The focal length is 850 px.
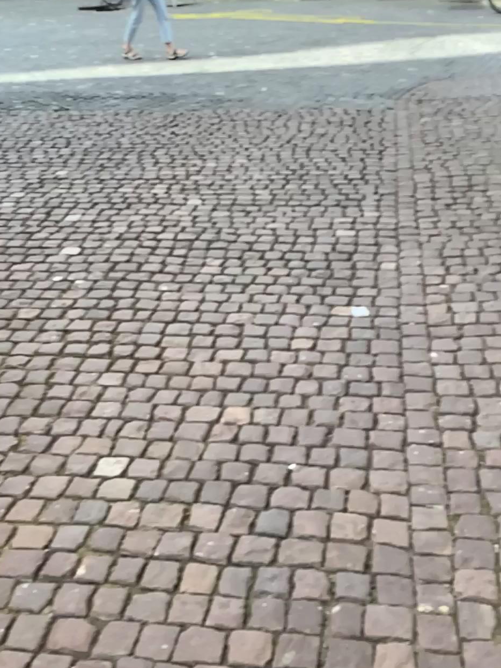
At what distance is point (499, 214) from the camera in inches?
179

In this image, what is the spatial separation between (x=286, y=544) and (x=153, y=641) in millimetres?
458

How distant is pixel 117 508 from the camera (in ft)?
7.91

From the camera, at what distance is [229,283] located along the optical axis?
3923mm

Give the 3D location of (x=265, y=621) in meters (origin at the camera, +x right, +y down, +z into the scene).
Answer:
(0.04, 0.68, 1.97)

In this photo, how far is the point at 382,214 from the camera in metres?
4.68

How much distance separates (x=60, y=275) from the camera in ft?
13.5

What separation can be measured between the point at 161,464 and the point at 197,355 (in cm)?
75

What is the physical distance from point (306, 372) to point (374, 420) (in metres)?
0.42

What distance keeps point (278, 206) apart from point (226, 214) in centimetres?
31

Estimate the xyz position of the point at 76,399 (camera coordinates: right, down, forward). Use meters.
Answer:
(-0.62, 0.24, 3.01)

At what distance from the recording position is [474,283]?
3774 millimetres

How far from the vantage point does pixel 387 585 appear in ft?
6.78

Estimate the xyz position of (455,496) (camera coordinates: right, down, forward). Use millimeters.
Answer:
(582, 462, 2380)

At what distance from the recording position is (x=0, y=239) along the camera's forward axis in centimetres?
466

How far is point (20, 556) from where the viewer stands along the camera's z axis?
224cm

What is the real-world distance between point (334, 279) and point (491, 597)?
211 centimetres
